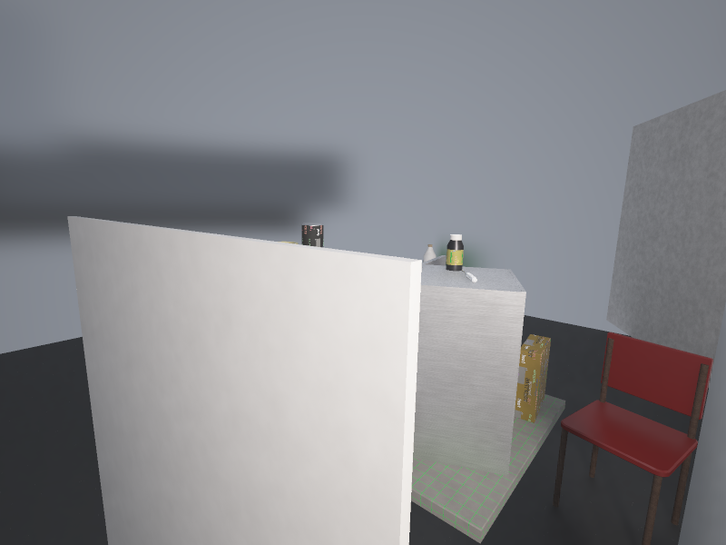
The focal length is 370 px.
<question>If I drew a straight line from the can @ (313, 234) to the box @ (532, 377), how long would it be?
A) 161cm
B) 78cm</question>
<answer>B</answer>
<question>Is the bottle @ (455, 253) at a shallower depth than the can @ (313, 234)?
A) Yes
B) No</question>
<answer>A</answer>
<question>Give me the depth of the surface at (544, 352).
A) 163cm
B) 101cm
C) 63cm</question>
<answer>B</answer>
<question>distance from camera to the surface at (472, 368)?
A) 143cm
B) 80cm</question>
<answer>B</answer>
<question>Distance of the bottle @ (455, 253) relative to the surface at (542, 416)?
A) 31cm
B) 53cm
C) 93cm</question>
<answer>B</answer>
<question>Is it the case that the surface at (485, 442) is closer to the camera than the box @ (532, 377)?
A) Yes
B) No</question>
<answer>A</answer>
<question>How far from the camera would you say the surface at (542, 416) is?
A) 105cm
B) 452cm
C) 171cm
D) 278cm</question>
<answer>A</answer>
